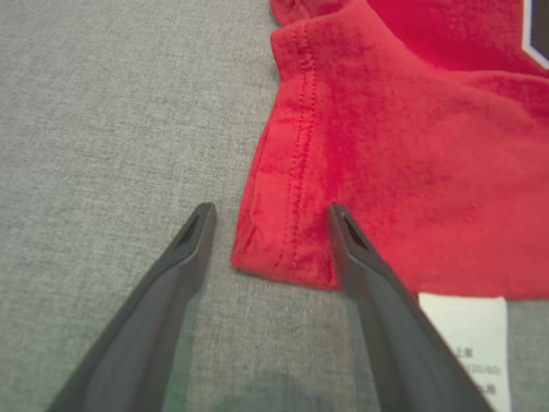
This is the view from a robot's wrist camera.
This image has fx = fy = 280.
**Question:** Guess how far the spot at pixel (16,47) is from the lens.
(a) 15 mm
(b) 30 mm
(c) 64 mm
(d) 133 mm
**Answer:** (d) 133 mm

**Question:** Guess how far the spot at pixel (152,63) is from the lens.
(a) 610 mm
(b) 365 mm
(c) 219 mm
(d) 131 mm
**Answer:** (d) 131 mm

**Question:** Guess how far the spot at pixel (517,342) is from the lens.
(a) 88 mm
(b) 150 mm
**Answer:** (a) 88 mm

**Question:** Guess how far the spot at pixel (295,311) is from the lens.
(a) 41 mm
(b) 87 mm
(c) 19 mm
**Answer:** (b) 87 mm

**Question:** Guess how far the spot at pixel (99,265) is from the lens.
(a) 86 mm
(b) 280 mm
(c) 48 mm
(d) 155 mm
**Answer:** (a) 86 mm

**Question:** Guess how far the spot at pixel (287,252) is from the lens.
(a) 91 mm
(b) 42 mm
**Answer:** (a) 91 mm

